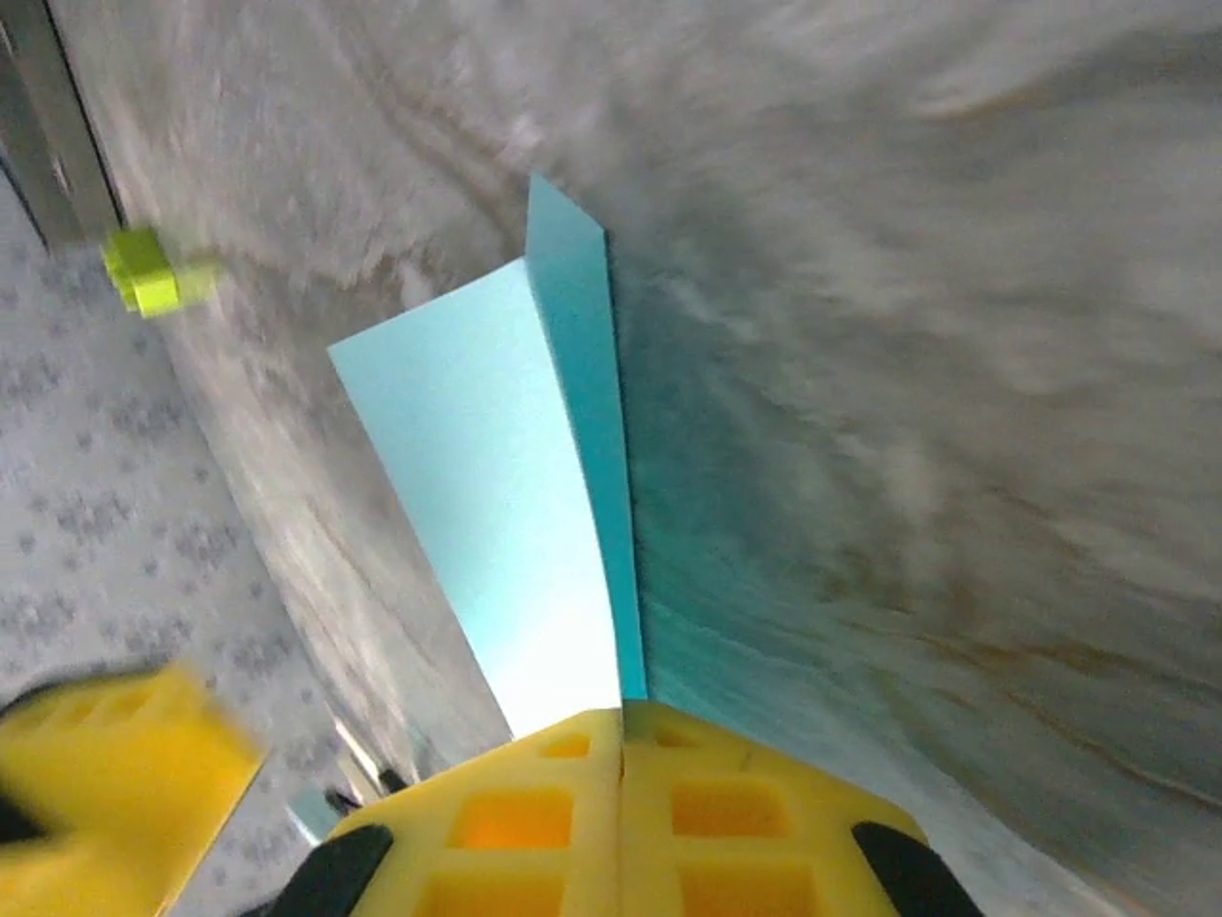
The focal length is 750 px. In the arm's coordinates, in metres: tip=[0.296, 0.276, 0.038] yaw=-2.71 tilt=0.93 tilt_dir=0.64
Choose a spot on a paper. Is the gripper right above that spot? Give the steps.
Paper: pixel (487, 480)
Where the gripper would land: (752, 650)
Gap right in the picture: about -0.055 m
Gap up in the picture: about 0.002 m
Picture right, in the arm's axes = (cos(yaw), sin(yaw)) = (cos(-2.71), sin(-2.71)) = (-0.908, -0.418)
Picture up, in the arm's axes = (-sin(yaw), cos(yaw)) = (0.418, -0.908)
Move = gap right * picture right + gap up * picture up = -0.055 * (-0.908, -0.418) + 0.002 * (0.418, -0.908) = (0.051, 0.021) m
Goal = tip + move = (0.296, 0.276) + (0.051, 0.021) = (0.347, 0.297) m
Length of the move = sqrt(0.051^2 + 0.021^2) = 0.055 m
Lined up (within 0.02 m)? 0.055 >= 0.02, so no
